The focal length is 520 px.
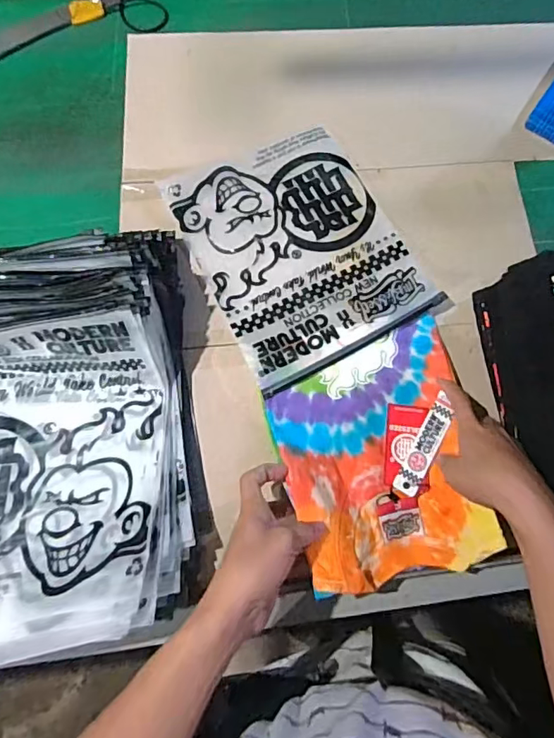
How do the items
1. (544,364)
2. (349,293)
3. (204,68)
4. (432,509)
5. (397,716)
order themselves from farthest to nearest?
(204,68)
(349,293)
(432,509)
(544,364)
(397,716)

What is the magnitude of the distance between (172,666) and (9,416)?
31.4cm

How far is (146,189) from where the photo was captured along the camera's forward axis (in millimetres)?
661

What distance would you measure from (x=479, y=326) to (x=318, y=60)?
461mm

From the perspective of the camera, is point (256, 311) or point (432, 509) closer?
point (432, 509)

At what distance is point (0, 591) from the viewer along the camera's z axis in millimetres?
535

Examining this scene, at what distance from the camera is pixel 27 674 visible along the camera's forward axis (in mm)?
1437

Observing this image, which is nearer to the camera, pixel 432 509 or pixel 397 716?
pixel 397 716

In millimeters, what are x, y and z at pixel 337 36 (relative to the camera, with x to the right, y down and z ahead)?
(92, -506, 710)

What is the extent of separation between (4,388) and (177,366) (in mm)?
181

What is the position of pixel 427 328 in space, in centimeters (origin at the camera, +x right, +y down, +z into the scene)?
(18.3, -5.2, 60.5)

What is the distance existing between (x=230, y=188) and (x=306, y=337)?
0.229 meters

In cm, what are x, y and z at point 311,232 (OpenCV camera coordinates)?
(4.5, -17.9, 64.3)

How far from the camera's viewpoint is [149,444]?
0.566 m

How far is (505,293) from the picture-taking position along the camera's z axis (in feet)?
1.737

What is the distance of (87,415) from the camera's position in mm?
583

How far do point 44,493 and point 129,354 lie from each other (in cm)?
15.7

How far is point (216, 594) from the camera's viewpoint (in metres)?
0.449

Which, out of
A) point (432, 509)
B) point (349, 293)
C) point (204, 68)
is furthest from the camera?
point (204, 68)

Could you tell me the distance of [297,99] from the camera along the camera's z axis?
2.297 ft

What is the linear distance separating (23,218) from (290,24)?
1.594ft

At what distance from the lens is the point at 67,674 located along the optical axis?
1425 mm

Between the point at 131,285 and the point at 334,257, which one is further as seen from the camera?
the point at 334,257
